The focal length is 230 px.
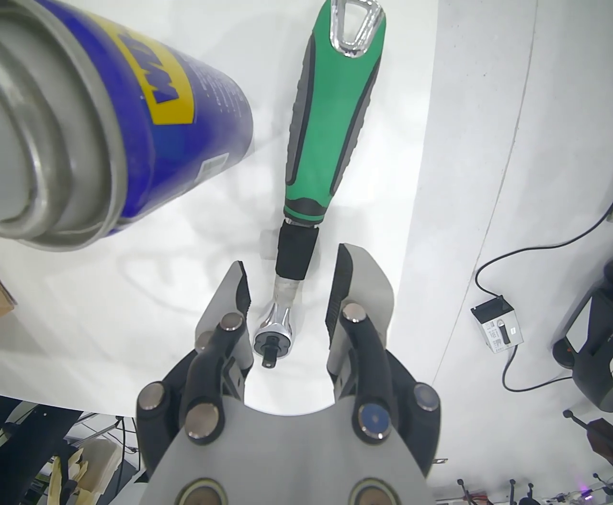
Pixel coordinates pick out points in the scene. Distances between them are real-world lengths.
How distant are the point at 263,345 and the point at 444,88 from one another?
2.463 feet

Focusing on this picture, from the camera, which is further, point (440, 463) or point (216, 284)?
point (440, 463)

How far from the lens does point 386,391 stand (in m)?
0.063

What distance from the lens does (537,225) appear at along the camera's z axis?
694 millimetres

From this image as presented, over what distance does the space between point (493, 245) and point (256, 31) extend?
3.120 feet

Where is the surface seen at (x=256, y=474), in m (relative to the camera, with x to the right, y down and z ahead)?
(-0.008, 0.046, 0.049)

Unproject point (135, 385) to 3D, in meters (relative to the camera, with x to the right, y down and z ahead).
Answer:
(-0.180, 0.144, 0.263)

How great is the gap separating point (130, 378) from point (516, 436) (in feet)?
6.555

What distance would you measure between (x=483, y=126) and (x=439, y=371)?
99.8 centimetres

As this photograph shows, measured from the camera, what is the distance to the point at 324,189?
10.1cm

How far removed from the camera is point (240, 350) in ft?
0.267

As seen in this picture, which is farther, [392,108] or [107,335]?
[107,335]

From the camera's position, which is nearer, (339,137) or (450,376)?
(339,137)

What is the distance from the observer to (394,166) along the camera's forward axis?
115 mm

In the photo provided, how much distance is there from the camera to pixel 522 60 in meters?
0.485

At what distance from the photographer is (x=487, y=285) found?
0.813 meters

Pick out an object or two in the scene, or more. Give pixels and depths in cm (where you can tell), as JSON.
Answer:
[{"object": "blue spray can", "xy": [111, 120]}, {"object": "ratchet", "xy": [316, 158], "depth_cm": 9.4}]

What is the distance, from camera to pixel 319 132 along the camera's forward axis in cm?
8.9
